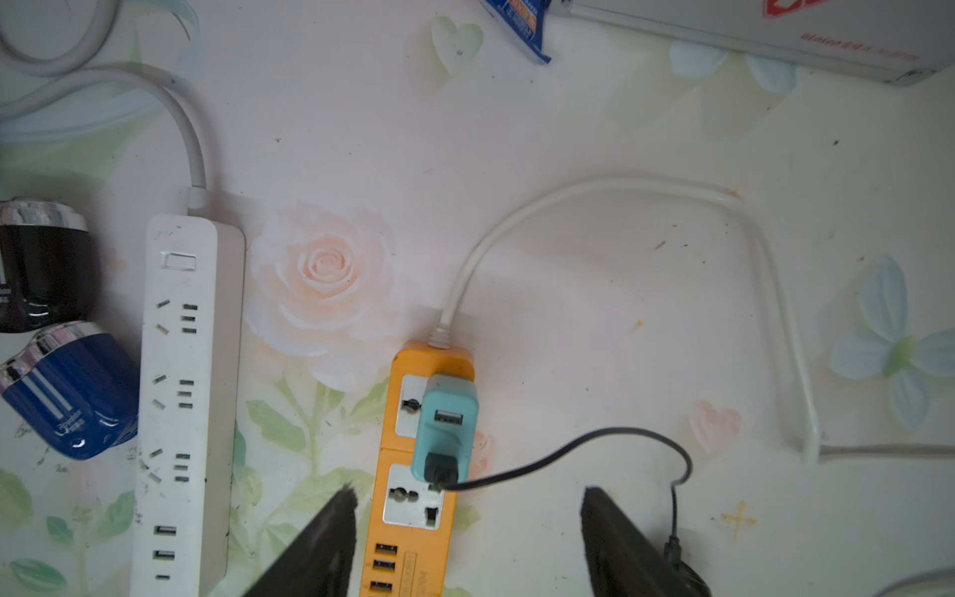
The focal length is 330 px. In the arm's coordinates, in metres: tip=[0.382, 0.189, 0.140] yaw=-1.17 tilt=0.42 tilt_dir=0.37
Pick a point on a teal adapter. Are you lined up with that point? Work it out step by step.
Teal adapter: at (446, 424)
Going straight down, the gripper lands at: (469, 426)
Gap right in the picture: about -0.010 m
Gap up in the picture: about 0.001 m
Picture right, in the arm's axes = (cos(yaw), sin(yaw)) = (cos(-1.17), sin(-1.17)) = (0.390, -0.921)
Picture up, in the arm's axes = (-sin(yaw), cos(yaw)) = (0.921, 0.390)
Move = gap right * picture right + gap up * picture up = -0.010 * (0.390, -0.921) + 0.001 * (0.921, 0.390) = (-0.003, 0.010) m
New position = tip + move = (0.382, 0.189) + (-0.003, 0.010) = (0.379, 0.199) m
Length of the move = sqrt((-0.003)^2 + 0.010^2) = 0.010 m
Lined up (within 0.02 m)? 0.010 < 0.02, so yes
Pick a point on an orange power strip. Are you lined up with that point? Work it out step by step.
Orange power strip: at (386, 455)
Going straight down, the gripper lands at: (469, 426)
Gap right in the picture: about -0.049 m
Gap up in the picture: about -0.033 m
Picture right, in the arm's axes = (cos(yaw), sin(yaw)) = (cos(-1.17), sin(-1.17)) = (0.390, -0.921)
Picture up, in the arm's axes = (-sin(yaw), cos(yaw)) = (0.921, 0.390)
Move = gap right * picture right + gap up * picture up = -0.049 * (0.390, -0.921) + (-0.033) * (0.921, 0.390) = (-0.050, 0.032) m
New position = tip + move = (0.382, 0.189) + (-0.050, 0.032) = (0.332, 0.221) m
Length of the move = sqrt((-0.050)^2 + 0.032^2) = 0.059 m
Lined up (within 0.02 m)? 0.059 >= 0.02, so no
